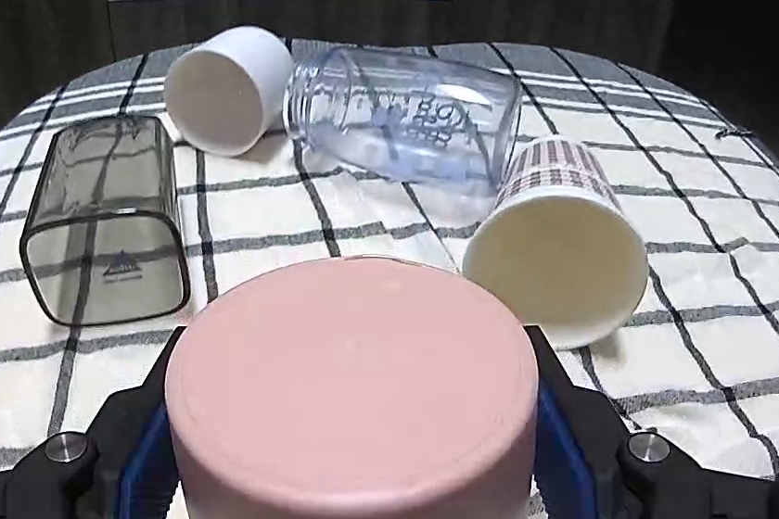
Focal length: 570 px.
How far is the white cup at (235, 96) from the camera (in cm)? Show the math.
Physical span ≈ 6.5 cm
Edges: (206, 41), (259, 139)
Span in pixels = √((259 - 206)² + (139 - 41)²) = 111 px
Depth = focal length · physical span / span in pixels = 570 · 6.5 / 111 = 33.4 cm
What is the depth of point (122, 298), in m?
0.224
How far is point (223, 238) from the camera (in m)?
0.281
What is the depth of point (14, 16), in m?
0.895
